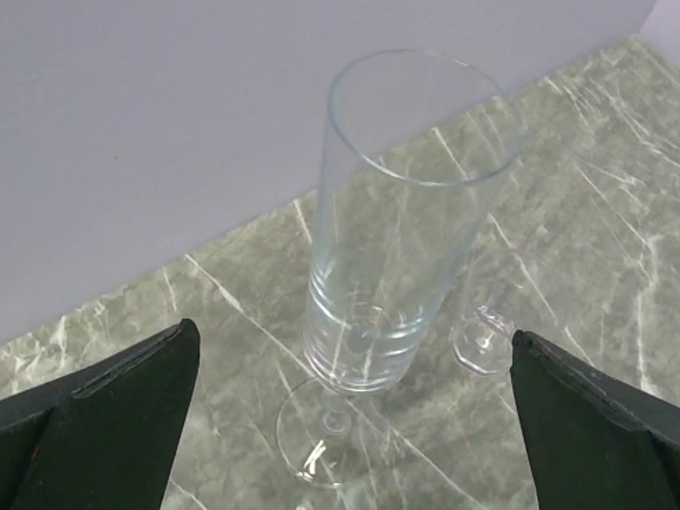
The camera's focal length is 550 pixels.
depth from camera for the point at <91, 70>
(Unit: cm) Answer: about 25.8 centimeters
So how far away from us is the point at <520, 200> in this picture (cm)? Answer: about 45.1 centimeters
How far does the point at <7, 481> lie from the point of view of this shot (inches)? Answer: about 3.0 inches
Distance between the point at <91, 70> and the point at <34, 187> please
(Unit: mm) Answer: about 68 millimeters
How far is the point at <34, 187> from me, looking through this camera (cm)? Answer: about 28.1 centimeters
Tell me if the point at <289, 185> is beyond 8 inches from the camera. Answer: yes
